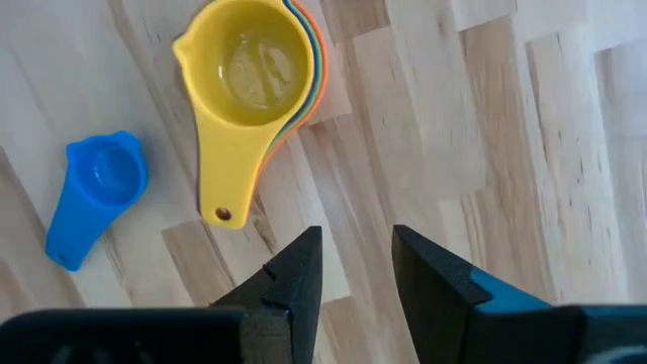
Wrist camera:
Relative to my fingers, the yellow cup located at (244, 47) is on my left.
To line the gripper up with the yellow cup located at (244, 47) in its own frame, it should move 0.065 meters left and 0.063 meters up.
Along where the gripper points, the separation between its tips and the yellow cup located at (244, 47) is 0.129 meters.
